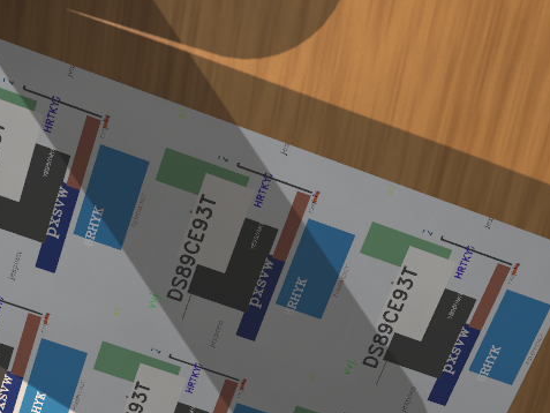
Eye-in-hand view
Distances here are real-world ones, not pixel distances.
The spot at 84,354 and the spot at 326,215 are 0.104 m apart.
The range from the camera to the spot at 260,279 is 0.209 m.
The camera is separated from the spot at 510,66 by 0.192 m.
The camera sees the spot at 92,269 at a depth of 0.208 m.
